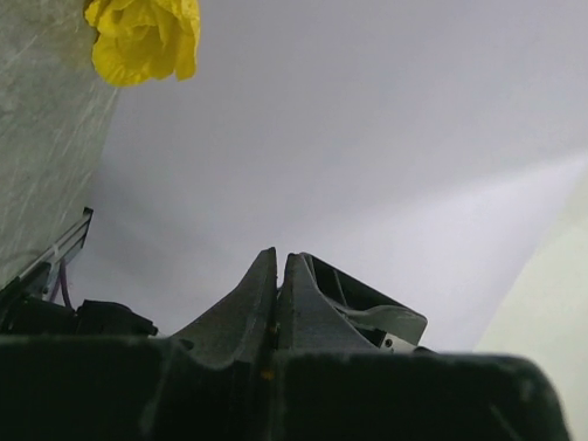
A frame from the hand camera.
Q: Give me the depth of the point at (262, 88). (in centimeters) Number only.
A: 75.1
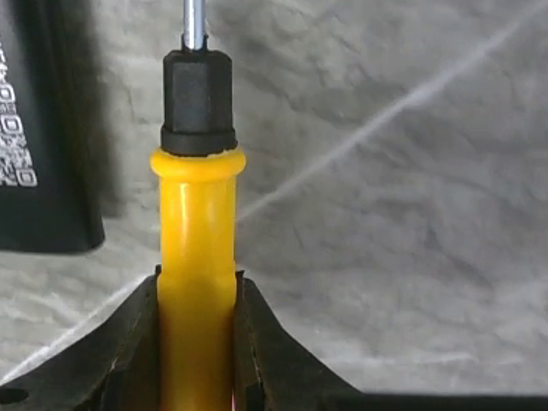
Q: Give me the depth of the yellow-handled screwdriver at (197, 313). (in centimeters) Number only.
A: 11.8
